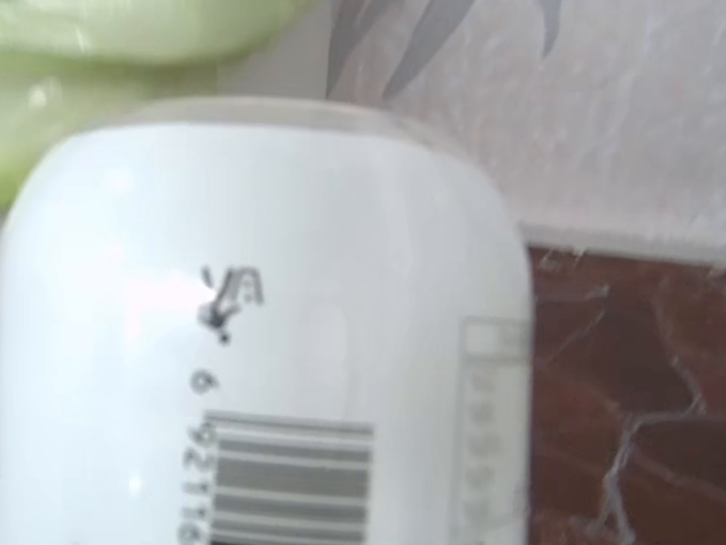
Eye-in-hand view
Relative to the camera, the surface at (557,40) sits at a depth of 0.505 m.
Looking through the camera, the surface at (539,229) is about 0.586 m away.
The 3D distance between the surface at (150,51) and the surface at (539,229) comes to 0.472 m.
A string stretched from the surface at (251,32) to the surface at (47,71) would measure 0.055 m.
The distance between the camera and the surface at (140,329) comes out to 0.058 m.
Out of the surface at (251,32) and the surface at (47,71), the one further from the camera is the surface at (251,32).
